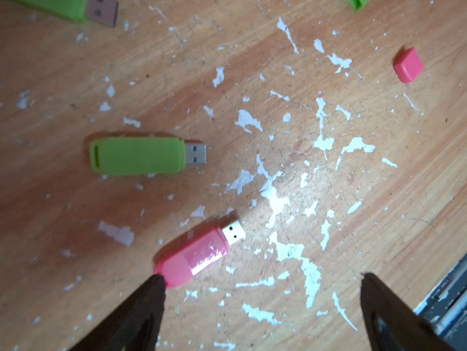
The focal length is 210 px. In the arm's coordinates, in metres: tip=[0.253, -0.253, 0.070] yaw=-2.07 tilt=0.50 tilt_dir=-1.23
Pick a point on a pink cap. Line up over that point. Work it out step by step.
Pink cap: at (408, 66)
Spot straight below the gripper: (238, 239)
Offset right in the picture ≈ 0.132 m
Offset up in the picture ≈ 0.112 m
Picture right, in the arm's axes = (cos(yaw), sin(yaw)) = (cos(-2.07), sin(-2.07)) = (-0.479, -0.878)
Picture up, in the arm's axes = (-sin(yaw), cos(yaw)) = (0.878, -0.479)
Move = offset right × picture right + offset up × picture up = 0.132 × (-0.479, -0.878) + 0.112 × (0.878, -0.479) = (0.035, -0.170) m
Goal = tip + move = (0.253, -0.253) + (0.035, -0.170) = (0.288, -0.423) m
Length of the move = √(0.035² + (-0.170)²) = 0.174 m
Already lined up (within 0.02 m)? 0.174 ≥ 0.02, so no
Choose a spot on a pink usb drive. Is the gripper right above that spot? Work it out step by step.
Pink usb drive: at (201, 251)
Spot straight below the gripper: (238, 239)
Offset right in the picture ≈ -0.025 m
Offset up in the picture ≈ -0.001 m
Picture right, in the arm's axes = (cos(yaw), sin(yaw)) = (cos(-2.07), sin(-2.07)) = (-0.479, -0.878)
Picture up, in the arm's axes = (-sin(yaw), cos(yaw)) = (0.878, -0.479)
Move = offset right × picture right + offset up × picture up = -0.025 × (-0.479, -0.878) + (-0.001) × (0.878, -0.479) = (0.011, 0.022) m
Goal = tip + move = (0.253, -0.253) + (0.011, 0.022) = (0.264, -0.231) m
Length of the move = √(0.011² + 0.022²) = 0.025 m
Lined up (within 0.02 m)? 0.025 ≥ 0.02, so no
